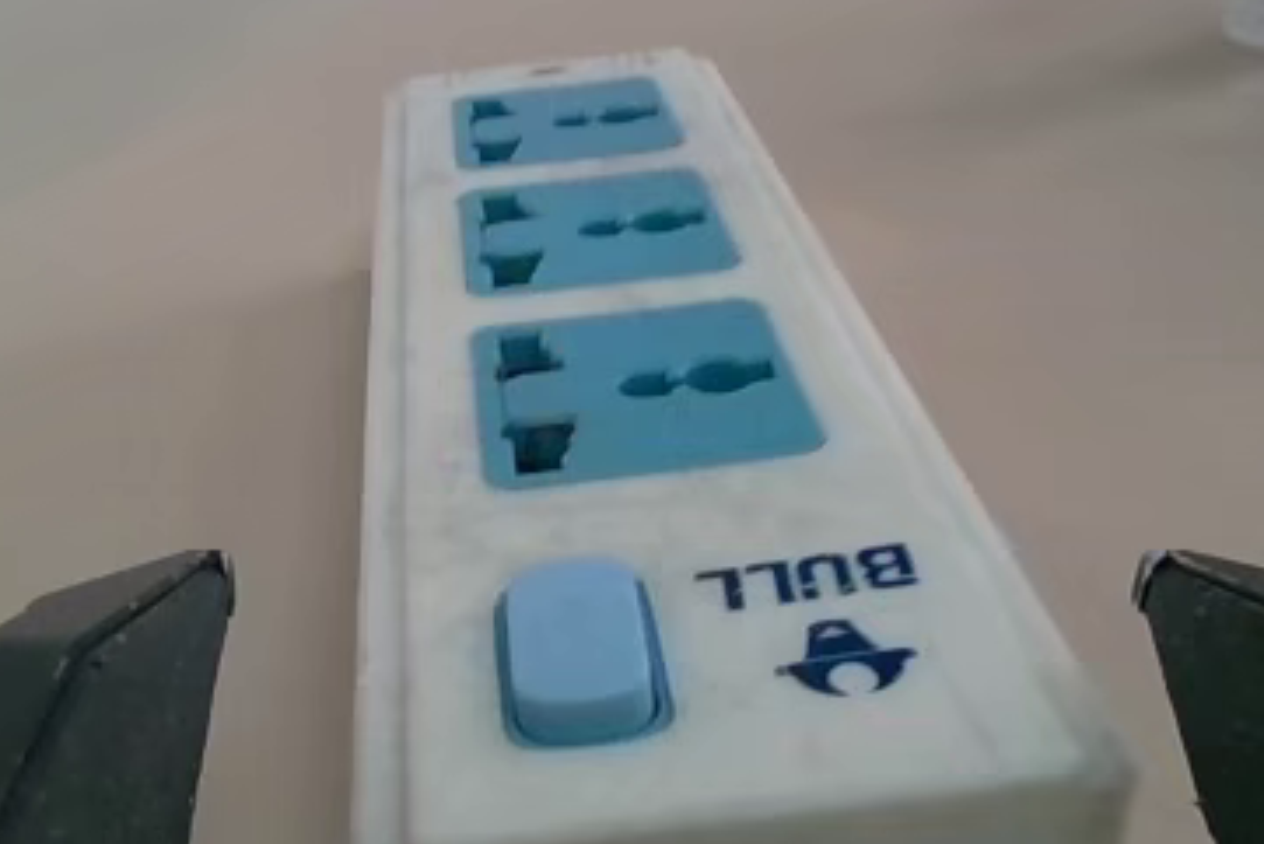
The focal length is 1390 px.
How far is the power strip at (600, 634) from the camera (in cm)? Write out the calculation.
Physical size ≈ 4.9 cm
Edges: (360, 655), (1033, 597)
Size in the image = sqrt((1033 - 360)^2 + (655 - 597)^2) = 675 px
Distance from the camera = focal length * physical size / size in the image = 1390 * 4.9 / 675 = 10.1 cm
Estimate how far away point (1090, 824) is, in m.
0.09
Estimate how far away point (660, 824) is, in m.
0.09
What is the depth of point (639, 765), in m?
0.09
